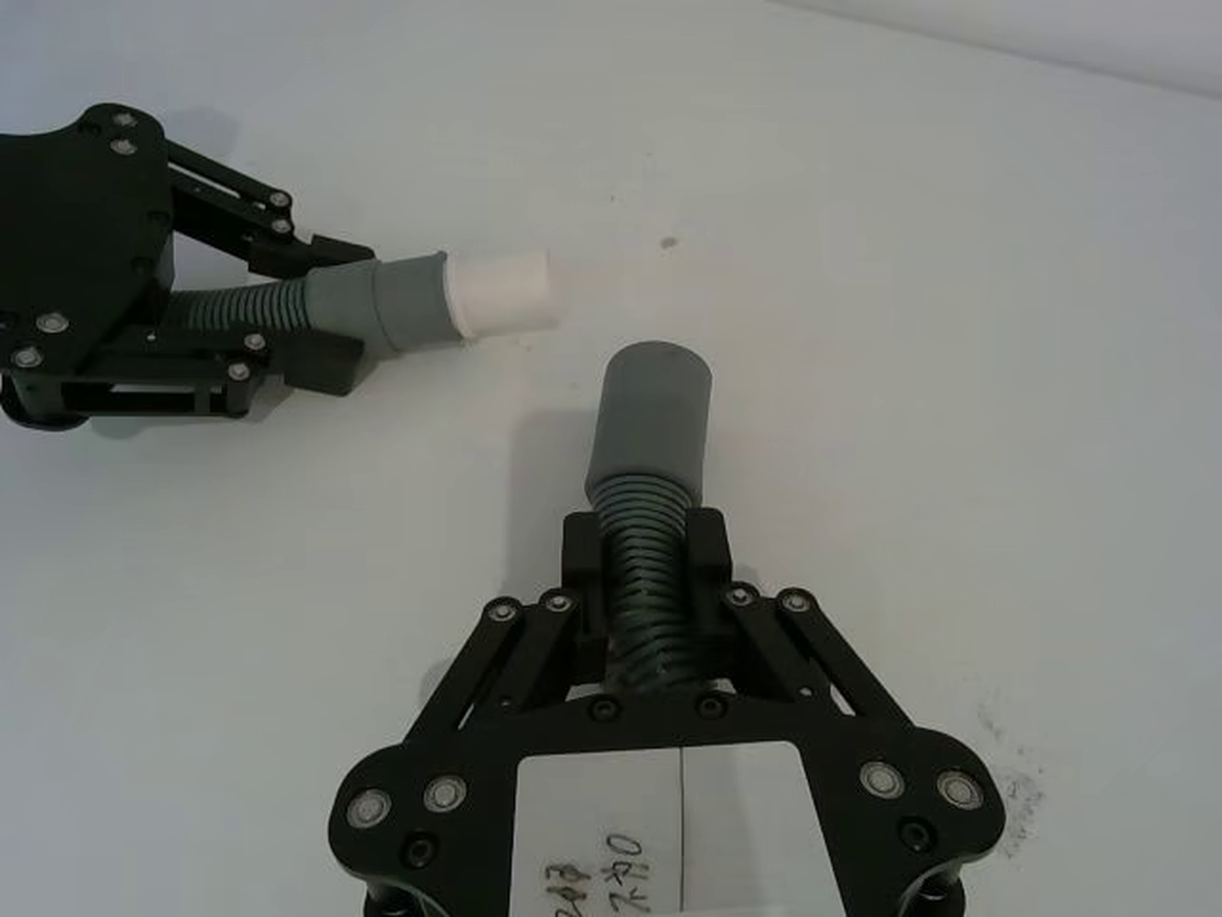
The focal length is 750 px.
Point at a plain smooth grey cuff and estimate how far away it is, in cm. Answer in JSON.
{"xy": [650, 409], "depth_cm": 17.2}
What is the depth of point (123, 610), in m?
0.166
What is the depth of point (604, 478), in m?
0.170
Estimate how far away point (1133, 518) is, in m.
0.167
